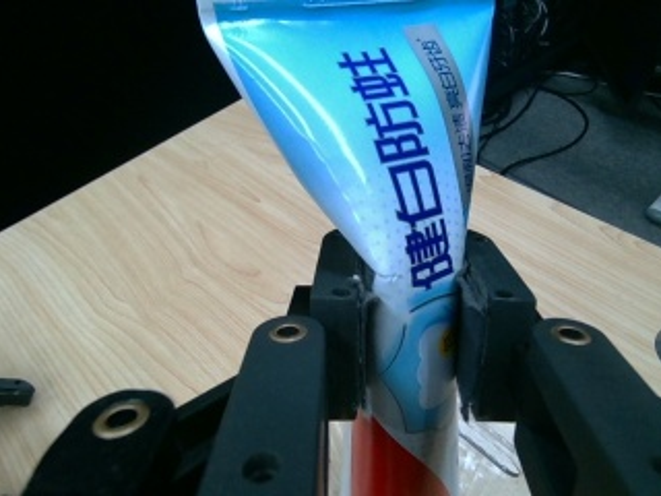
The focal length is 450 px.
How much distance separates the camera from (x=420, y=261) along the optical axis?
82 mm

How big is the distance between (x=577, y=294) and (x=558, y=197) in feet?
3.50

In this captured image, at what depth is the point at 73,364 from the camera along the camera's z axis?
0.36 meters

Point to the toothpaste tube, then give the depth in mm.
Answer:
[395,207], 80 mm

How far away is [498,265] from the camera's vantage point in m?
0.09

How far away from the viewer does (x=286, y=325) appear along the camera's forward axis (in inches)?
3.00

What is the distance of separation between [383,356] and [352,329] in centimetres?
1.1

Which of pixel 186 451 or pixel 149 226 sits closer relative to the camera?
pixel 186 451

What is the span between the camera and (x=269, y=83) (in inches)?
3.14

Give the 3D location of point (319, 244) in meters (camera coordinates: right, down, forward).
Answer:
(-0.009, -0.003, 0.405)

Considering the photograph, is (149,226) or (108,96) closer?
(149,226)

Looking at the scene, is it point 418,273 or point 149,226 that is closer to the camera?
point 418,273

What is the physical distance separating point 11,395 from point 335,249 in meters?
0.33

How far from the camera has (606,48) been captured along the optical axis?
56.71 inches

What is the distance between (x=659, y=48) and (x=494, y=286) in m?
1.58

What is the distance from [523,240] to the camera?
0.38 m

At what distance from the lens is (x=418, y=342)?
0.08m

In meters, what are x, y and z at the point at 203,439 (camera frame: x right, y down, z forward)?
(-0.018, 0.028, 0.067)
